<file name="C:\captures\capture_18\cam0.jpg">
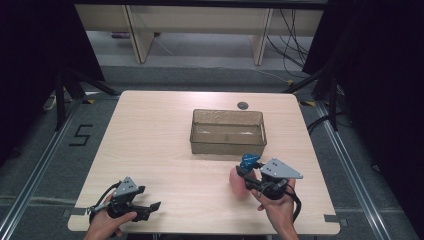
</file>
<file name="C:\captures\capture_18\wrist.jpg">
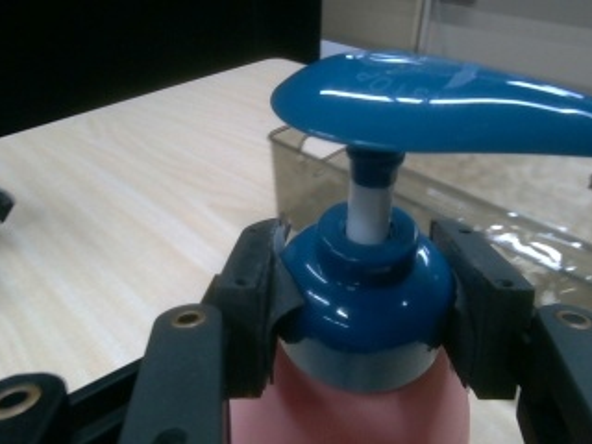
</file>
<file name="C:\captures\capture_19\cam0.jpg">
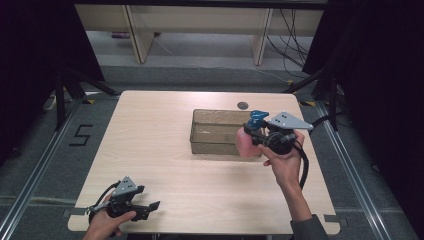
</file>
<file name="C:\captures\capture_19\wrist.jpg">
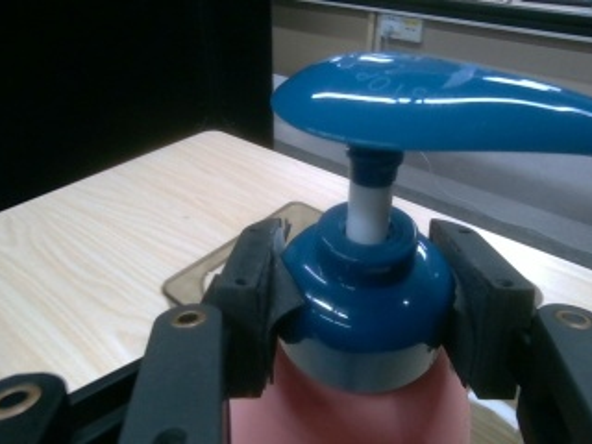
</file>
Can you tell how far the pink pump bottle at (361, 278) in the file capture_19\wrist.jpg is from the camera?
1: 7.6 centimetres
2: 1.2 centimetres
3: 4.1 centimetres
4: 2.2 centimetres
1
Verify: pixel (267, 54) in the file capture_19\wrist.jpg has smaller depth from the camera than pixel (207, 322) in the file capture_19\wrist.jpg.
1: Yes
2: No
2
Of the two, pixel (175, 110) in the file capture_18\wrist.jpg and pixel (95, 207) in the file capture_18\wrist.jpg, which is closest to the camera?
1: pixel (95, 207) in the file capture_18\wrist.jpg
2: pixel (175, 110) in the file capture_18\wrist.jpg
1
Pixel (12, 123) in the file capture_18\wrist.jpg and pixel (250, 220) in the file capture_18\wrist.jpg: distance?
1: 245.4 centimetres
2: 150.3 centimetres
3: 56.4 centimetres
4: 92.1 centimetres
4
